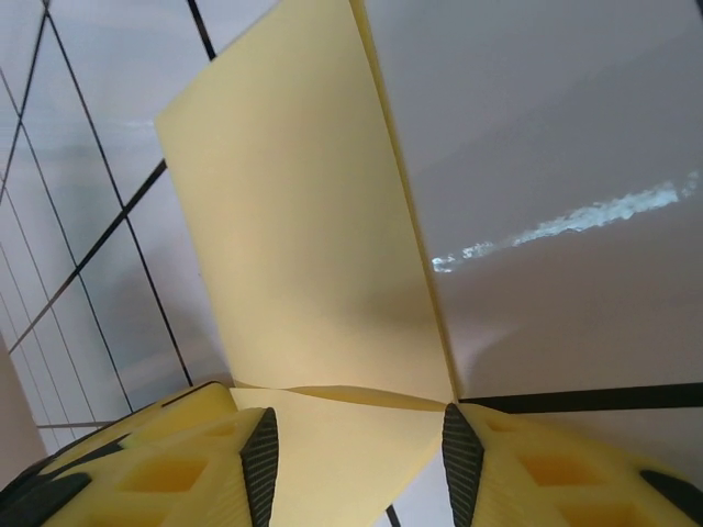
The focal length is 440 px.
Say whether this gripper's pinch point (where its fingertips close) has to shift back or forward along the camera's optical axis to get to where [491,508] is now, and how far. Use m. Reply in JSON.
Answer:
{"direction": "back", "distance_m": 0.023}

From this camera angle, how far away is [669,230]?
6.4 cm

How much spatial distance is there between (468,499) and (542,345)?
0.109ft

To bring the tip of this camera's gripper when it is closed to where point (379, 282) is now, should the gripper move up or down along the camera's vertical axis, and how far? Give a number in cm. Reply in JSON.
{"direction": "up", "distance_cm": 3.1}

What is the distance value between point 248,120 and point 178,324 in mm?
103

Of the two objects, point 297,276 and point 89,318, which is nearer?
point 297,276

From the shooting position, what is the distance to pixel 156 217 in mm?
175

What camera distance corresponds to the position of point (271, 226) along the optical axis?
0.126 m

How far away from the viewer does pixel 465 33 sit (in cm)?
7.6

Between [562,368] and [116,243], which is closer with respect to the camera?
[562,368]

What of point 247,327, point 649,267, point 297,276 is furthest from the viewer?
point 247,327

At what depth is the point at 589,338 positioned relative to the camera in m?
0.076

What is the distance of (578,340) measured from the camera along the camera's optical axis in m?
0.077

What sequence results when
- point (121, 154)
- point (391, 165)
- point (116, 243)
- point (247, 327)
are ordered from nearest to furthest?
point (391, 165)
point (247, 327)
point (121, 154)
point (116, 243)

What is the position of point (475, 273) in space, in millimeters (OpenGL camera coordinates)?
(25, -1, -87)

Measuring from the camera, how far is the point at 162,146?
157 mm

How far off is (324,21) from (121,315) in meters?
0.198

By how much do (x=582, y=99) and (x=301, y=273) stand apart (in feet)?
0.262

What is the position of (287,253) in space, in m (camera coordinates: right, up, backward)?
(-0.018, 0.004, -0.125)

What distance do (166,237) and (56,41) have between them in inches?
4.46

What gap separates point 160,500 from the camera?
0.059m

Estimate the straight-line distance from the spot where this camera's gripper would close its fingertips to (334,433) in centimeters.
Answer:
4.2

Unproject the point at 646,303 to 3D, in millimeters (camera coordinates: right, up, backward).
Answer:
(47, -6, -68)

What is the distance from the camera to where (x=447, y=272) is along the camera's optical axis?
0.091m

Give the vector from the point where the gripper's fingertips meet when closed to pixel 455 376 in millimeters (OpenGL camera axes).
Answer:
(21, 10, -4)

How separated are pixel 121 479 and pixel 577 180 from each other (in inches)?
3.37

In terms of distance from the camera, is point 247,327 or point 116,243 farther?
point 116,243
